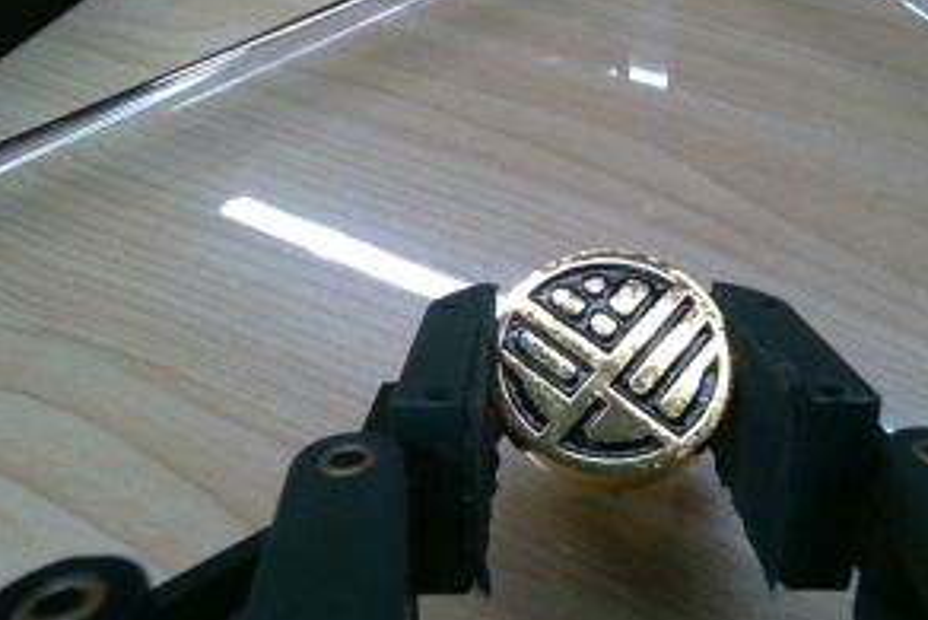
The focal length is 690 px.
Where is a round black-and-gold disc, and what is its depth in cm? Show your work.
Pixel: (611, 389)
Edges: (611, 252), (611, 484)
Span in pixels = 484 - 252 = 232 px
Real span ~ 3.0 cm
Distance from the camera = focal length * real span / span in pixels = 690 * 3.0 / 232 = 8.9 cm
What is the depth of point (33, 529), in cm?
11.7
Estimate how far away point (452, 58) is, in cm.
18.1
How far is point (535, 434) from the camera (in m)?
0.084
